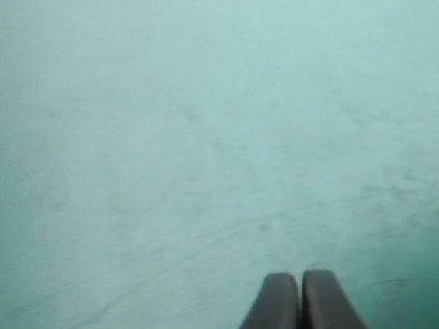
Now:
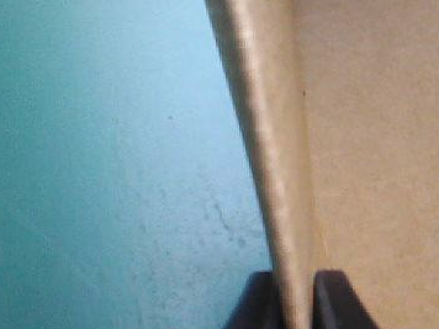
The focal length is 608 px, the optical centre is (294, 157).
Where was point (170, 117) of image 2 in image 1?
[288, 27]
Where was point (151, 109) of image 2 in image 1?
[268, 18]
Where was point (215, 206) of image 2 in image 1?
[342, 108]
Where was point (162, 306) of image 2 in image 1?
[312, 192]
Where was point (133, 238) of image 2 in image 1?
[275, 131]
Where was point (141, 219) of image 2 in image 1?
[278, 115]
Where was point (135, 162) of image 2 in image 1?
[262, 63]
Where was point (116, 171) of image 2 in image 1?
[247, 71]
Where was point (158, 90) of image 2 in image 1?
[273, 2]
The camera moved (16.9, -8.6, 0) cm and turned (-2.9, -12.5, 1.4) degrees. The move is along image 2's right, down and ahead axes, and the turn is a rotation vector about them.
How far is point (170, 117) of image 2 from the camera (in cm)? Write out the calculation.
In image 1: (288, 27)
Lens distortion: small
With the camera's turn undone = (288, 27) rotated by (2.9, 12.5, -1.4) degrees = (420, -10)
Disparity in x = 420 - 170 = 250 px
Pixels from centre = 420 - 294 = 126 px
Depth = (focal length * move right - pixels from centre * move ahead) / disparity = (608 * 16.9 - 126 * 0) / 250 = (10275.2 - 0) / 250 = 10275.2 / 250 = 41.1 cm
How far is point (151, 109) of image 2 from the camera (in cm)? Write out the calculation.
In image 1: (268, 18)
Lens distortion: small
With the camera's turn undone = (268, 18) rotated by (2.9, 12.5, -1.4) degrees = (398, -18)
Disparity in x = 398 - 151 = 247 px
Pixels from centre = 398 - 294 = 104 px
Depth = (focal length * move right - pixels from centre * move ahead) / disparity = (608 * 16.9 - 104 * 0) / 247 = (10275.2 - 0) / 247 = 10275.2 / 247 = 41.6 cm
